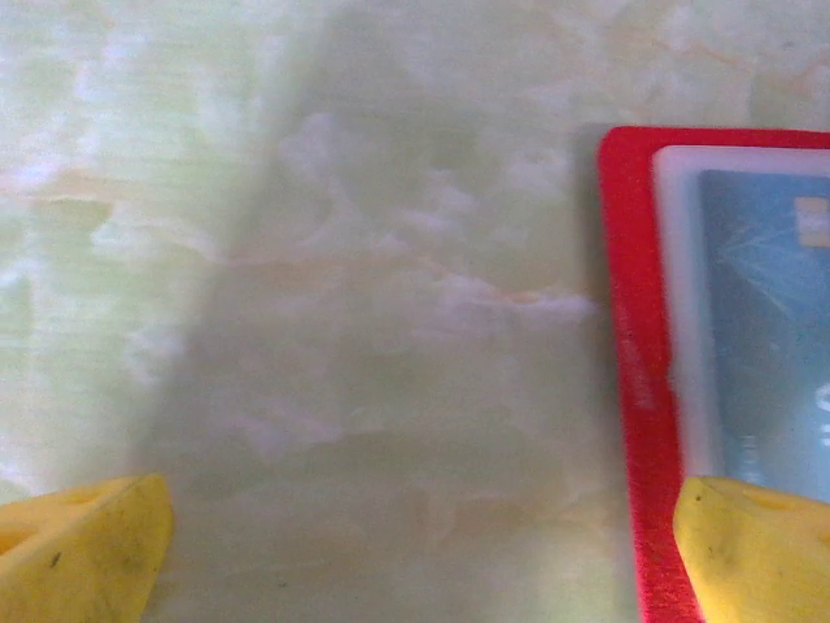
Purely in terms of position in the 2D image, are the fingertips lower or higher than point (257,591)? Higher.
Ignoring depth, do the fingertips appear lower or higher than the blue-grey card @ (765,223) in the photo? Lower.
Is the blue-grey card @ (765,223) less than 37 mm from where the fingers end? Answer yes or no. No.
